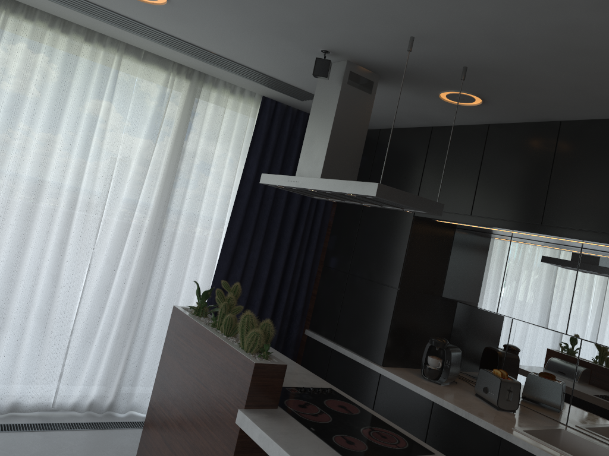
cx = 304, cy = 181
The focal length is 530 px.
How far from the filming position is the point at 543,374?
137 inches

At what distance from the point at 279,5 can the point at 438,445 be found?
8.97 ft

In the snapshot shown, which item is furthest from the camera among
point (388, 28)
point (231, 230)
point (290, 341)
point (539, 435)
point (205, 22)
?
point (290, 341)

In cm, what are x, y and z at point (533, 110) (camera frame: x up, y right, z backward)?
(41, 132, -302)

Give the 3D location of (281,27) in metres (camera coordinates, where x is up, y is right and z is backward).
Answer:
(0.78, -0.12, -2.64)

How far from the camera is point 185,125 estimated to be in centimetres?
390

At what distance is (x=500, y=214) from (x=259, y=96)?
2053 millimetres

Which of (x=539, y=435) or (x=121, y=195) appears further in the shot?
(x=121, y=195)

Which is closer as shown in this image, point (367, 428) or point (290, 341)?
point (367, 428)

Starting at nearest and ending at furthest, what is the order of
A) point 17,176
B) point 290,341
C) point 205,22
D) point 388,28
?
point 388,28 < point 205,22 < point 17,176 < point 290,341

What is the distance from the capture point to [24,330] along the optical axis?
3.39 metres

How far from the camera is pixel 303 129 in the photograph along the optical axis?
4.43m

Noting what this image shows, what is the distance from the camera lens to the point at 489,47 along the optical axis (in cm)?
232

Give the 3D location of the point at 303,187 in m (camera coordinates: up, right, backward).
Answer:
(-0.03, 0.00, -2.77)

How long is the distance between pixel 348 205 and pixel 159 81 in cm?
183

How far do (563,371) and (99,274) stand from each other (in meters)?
3.17

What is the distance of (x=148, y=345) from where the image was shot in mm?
3891

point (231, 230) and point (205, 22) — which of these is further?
point (231, 230)

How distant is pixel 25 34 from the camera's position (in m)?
3.35

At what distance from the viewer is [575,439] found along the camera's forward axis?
10.2ft

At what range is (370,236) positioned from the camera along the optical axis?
417 centimetres

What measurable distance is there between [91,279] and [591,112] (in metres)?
3.29

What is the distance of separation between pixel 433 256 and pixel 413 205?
1699 mm
